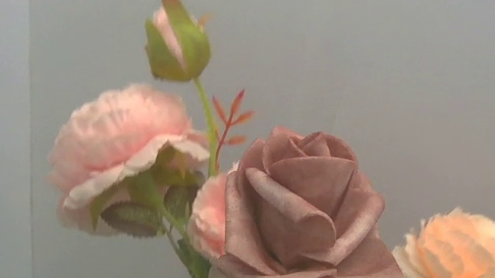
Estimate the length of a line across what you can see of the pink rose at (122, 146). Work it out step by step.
Real size ≈ 6.4 cm
Opposite edges: (57, 187), (184, 108)
Size in the image = √((184 - 57)² + (187 - 108)²) = 150 px
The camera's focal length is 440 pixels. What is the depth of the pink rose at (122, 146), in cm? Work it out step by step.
Distance from the camera = focal length × real size / size in the image = 440 × 6.4 / 150 = 18.8 cm
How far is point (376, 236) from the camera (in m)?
0.117
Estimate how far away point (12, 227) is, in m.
0.609
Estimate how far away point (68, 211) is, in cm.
18.6
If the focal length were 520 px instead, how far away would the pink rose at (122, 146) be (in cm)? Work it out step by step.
Distance from the camera = focal length × real size / size in the image = 520 × 6.4 / 150 = 22.2 cm
